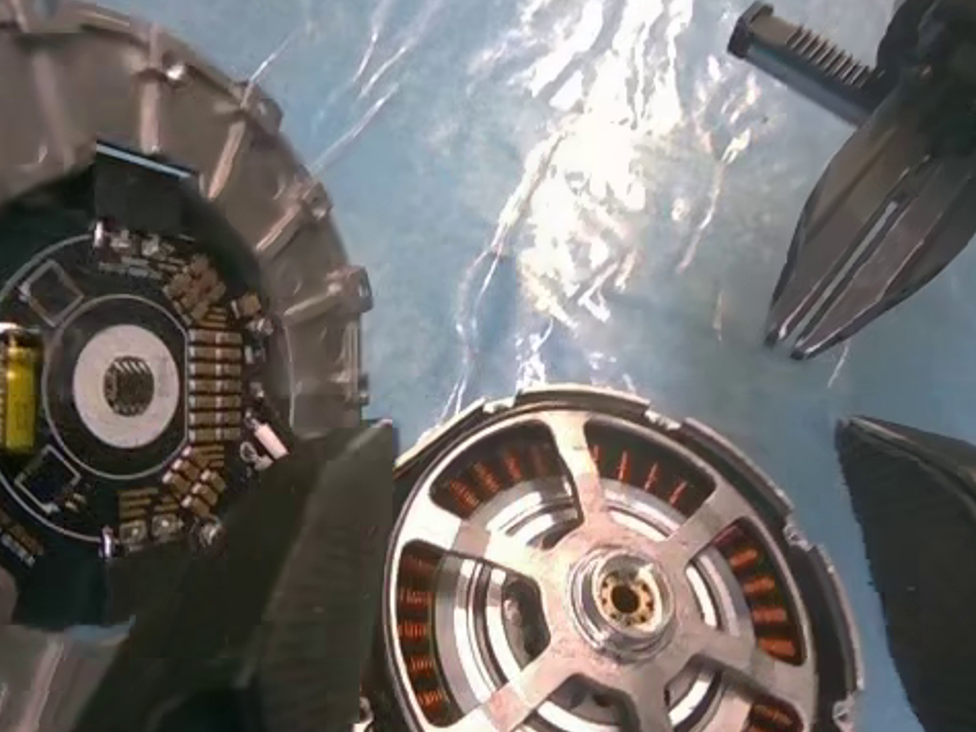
the central hub at (621, 593) span across: 0.7in
distance from camera to the round grey copper-wound motor housing at (1, 89): 3.4in
